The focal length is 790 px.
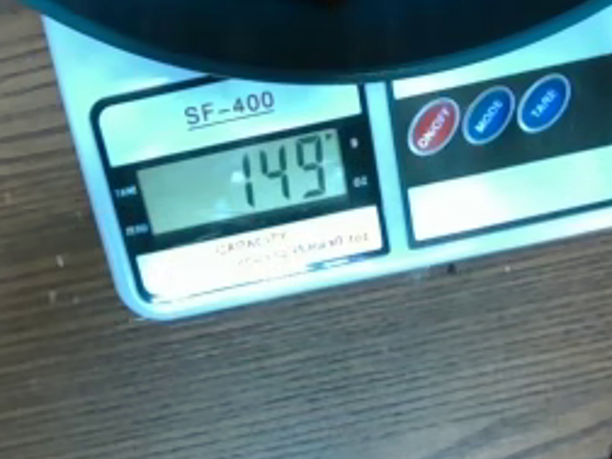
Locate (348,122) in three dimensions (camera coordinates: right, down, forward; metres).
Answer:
(0.010, -0.027, 0.204)

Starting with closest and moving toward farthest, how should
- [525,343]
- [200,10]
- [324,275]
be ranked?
[200,10] → [324,275] → [525,343]

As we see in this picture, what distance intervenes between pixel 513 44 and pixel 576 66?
0.094 meters

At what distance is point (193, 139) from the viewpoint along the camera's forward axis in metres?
0.200

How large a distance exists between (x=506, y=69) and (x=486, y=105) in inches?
0.40

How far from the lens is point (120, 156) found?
0.199 m

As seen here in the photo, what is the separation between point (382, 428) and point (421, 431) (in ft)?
0.040

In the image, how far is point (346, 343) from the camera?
0.235m

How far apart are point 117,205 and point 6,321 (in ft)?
0.180

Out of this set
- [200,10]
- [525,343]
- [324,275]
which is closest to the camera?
[200,10]

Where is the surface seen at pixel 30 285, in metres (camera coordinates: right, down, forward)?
(-0.080, 0.016, 0.222)

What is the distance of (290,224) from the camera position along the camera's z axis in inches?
8.26

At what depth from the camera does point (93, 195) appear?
0.201 metres

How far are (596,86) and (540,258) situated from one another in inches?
2.08

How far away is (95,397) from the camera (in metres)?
0.230

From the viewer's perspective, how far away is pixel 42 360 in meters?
0.227

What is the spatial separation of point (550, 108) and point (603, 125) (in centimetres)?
1.6

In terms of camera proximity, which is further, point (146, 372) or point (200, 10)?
point (146, 372)

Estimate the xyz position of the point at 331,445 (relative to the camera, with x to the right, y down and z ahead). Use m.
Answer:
(0.007, 0.066, 0.241)

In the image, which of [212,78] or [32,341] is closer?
[212,78]

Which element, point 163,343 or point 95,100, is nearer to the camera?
point 95,100

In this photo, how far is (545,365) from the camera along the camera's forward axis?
0.242 m

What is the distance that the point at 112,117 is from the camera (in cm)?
19.6
